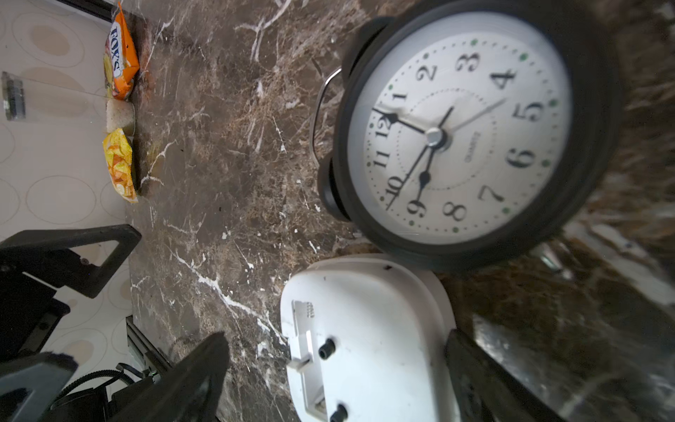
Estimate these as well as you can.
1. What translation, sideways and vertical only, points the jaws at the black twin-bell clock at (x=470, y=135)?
right: 4.3cm, up: 7.3cm
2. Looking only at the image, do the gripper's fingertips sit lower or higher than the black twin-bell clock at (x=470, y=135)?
lower
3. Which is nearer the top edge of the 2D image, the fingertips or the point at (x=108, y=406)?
the fingertips
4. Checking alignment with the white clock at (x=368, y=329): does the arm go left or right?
right
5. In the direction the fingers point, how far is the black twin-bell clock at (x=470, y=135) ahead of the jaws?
approx. 1.6cm
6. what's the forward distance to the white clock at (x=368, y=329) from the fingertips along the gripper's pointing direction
approx. 0.7cm
